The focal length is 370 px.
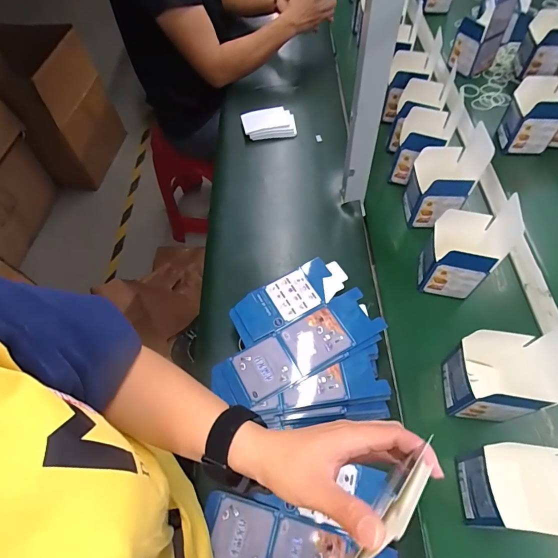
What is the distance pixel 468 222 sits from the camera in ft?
1.929

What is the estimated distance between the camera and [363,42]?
49.1cm

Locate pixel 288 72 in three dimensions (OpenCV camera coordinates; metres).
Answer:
(0.026, -0.582, 1.036)

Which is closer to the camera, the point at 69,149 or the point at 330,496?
the point at 330,496

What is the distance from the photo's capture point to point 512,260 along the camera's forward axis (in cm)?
64.1

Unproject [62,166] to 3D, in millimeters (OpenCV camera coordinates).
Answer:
(-913, -474, 1551)

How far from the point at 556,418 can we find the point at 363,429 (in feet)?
1.397

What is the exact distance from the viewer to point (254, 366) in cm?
52.3

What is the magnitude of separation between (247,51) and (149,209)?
0.974 m

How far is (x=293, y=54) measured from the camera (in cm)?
105.3

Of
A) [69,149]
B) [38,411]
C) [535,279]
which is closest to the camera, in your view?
[38,411]

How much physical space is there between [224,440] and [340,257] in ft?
1.484

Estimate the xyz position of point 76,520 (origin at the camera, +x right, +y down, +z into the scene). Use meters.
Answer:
(-0.104, 0.124, 0.189)

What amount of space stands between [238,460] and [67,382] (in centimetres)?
13.8

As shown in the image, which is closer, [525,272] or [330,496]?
[330,496]

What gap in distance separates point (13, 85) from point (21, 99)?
5.0 cm

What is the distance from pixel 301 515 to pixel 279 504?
1.20 inches

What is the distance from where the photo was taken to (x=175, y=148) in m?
1.175

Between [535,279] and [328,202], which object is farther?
[328,202]

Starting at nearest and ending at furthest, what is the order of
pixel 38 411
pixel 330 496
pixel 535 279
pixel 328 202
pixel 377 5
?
1. pixel 38 411
2. pixel 330 496
3. pixel 377 5
4. pixel 535 279
5. pixel 328 202

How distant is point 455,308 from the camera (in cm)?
64.0

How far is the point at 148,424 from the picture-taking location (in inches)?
12.62

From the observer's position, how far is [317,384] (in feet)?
1.660
